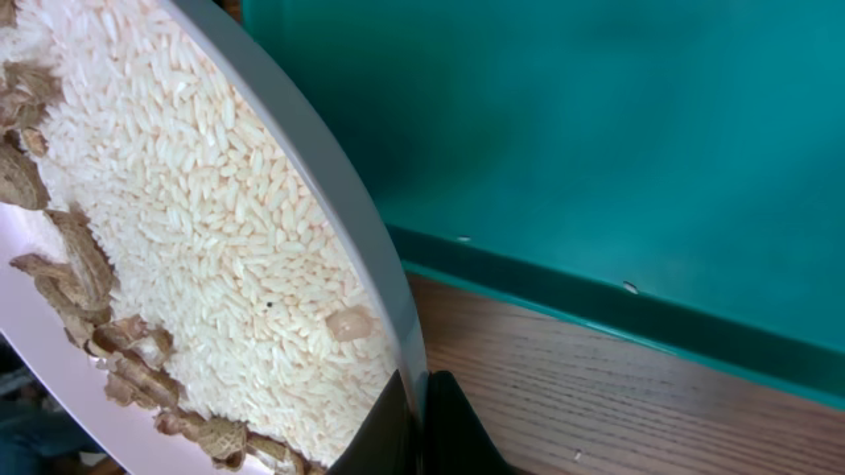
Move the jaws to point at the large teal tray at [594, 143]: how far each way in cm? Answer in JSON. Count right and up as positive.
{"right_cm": 7, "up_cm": 3}
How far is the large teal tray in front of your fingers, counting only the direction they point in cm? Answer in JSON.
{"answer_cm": 10}
